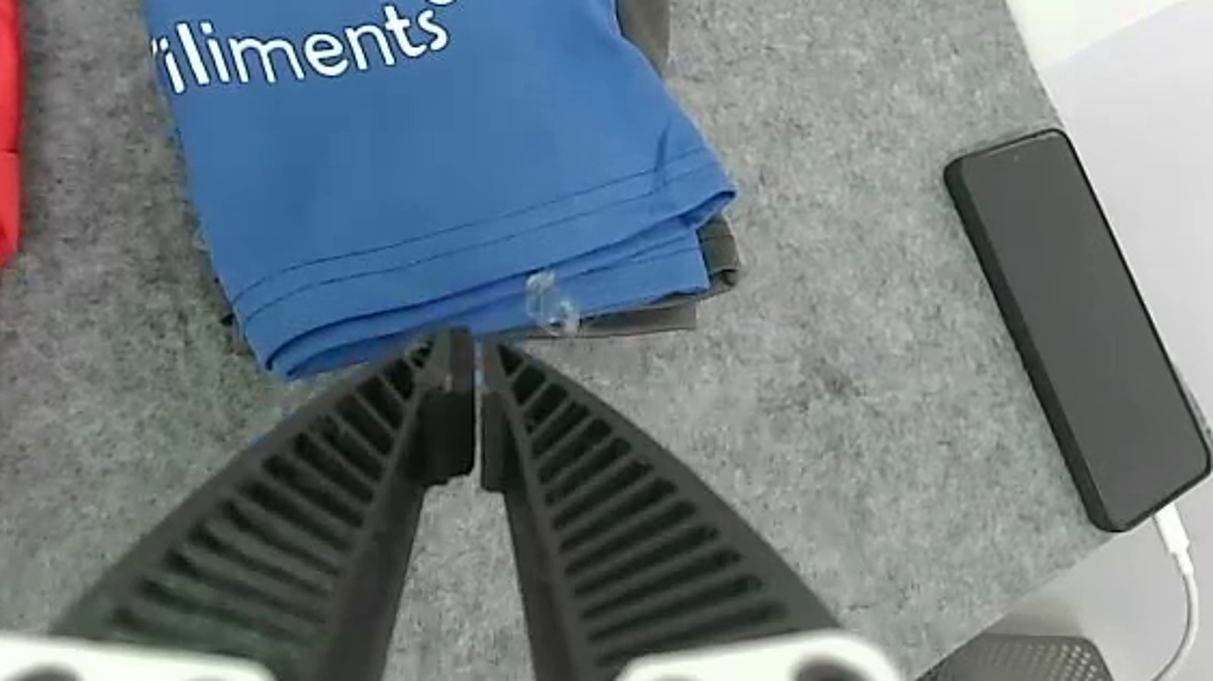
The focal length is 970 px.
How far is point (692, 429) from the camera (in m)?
0.33
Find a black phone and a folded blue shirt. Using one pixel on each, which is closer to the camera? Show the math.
Black phone: pixel (1071, 332), depth: about 41.4 cm
Folded blue shirt: pixel (384, 50), depth: about 28.6 cm
Depths: 28.6 < 41.4
Answer: folded blue shirt
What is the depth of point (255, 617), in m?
0.08
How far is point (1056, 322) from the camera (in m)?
0.41
